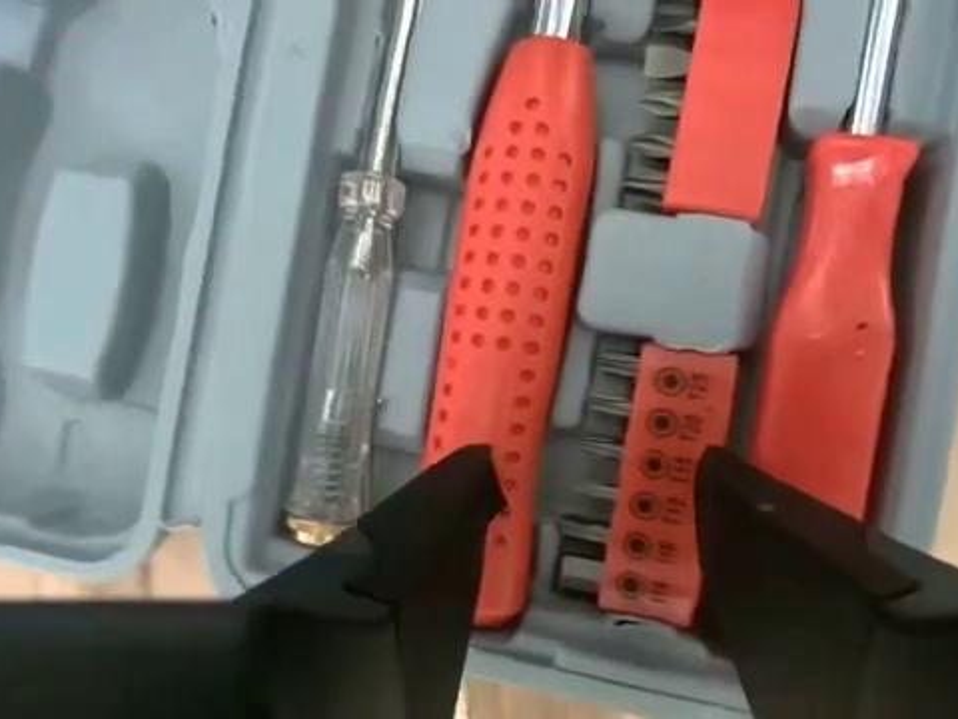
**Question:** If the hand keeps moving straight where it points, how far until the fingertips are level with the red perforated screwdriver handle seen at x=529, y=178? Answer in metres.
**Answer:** 0.016 m along the approach axis.

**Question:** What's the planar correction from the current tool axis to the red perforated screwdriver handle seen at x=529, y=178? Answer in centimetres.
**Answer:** Move the gripper 1.2 cm to the left and 4.8 cm up.

